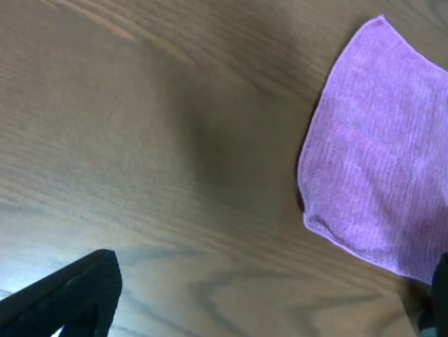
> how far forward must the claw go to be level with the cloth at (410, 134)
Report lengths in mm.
344 millimetres
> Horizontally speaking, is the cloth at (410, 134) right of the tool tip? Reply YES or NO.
YES
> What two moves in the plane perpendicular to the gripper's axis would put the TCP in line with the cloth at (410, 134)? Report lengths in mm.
right 181 millimetres, down 111 millimetres
